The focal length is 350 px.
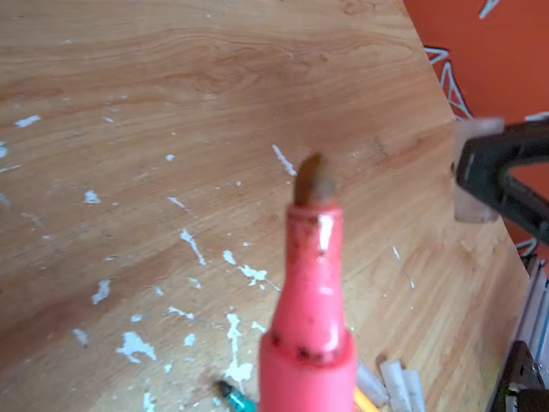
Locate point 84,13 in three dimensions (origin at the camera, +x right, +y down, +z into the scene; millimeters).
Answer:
(-108, -102, 214)

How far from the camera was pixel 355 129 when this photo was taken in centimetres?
34.8

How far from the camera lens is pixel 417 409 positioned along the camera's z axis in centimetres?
25.7

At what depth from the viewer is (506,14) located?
0.518 metres

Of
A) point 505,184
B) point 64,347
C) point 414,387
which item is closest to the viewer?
point 505,184

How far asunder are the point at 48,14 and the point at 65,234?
0.115 metres

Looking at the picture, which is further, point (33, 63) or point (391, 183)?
point (391, 183)

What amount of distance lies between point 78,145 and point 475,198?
0.613ft

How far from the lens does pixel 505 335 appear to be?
41.0cm

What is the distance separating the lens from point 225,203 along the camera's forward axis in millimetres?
230

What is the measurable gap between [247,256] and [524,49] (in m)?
0.542

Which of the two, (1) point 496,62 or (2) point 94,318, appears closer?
(2) point 94,318

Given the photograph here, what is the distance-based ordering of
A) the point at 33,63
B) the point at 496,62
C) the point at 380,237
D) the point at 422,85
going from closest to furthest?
1. the point at 33,63
2. the point at 380,237
3. the point at 422,85
4. the point at 496,62

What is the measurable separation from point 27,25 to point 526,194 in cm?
24.0

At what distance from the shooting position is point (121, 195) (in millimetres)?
193

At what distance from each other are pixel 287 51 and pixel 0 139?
0.227 meters

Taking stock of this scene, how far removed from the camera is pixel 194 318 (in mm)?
193

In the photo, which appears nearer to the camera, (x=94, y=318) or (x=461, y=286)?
(x=94, y=318)

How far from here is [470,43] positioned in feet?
1.831

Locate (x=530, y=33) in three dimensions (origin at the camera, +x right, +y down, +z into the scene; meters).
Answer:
(0.372, -0.233, 0.505)

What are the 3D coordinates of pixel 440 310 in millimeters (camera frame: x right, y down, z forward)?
(168, 99, 340)

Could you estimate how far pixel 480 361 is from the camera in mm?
358

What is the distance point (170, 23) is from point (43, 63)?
0.089 m
